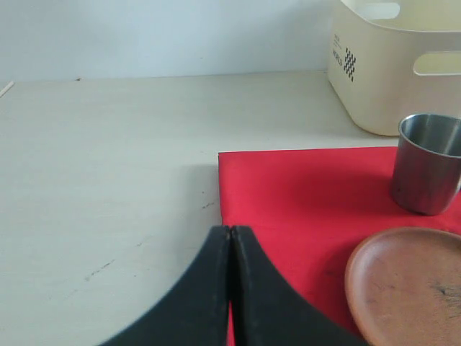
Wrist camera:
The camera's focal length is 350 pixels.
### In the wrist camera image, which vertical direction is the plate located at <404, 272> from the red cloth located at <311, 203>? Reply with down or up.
down

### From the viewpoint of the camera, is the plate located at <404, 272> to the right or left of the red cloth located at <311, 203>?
right

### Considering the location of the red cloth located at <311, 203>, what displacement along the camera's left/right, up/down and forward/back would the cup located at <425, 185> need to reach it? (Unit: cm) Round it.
left 10 centimetres, then down 2 centimetres, then forward 4 centimetres

